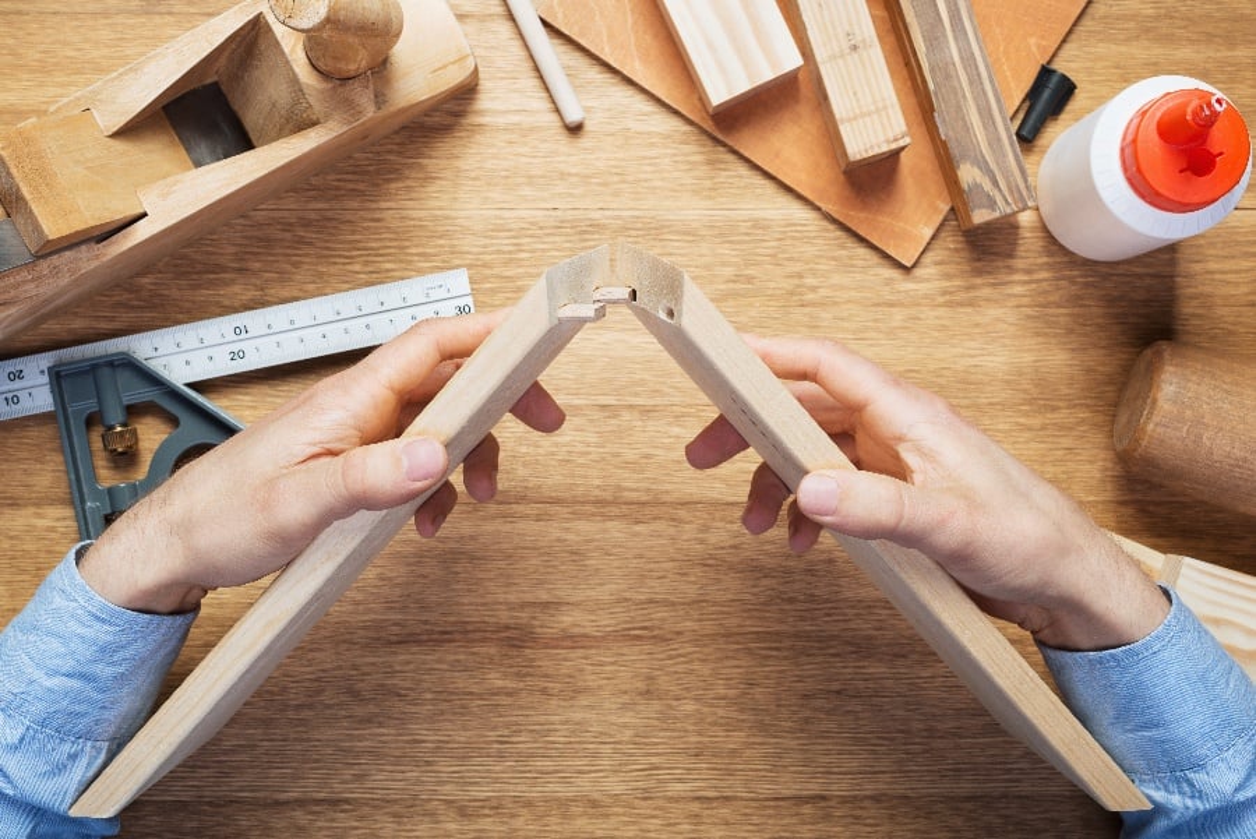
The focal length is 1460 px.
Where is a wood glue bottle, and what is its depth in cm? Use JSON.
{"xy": [1145, 171], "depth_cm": 54.6}
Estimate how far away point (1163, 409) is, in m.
0.572
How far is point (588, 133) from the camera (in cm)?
59.7
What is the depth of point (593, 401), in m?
0.594
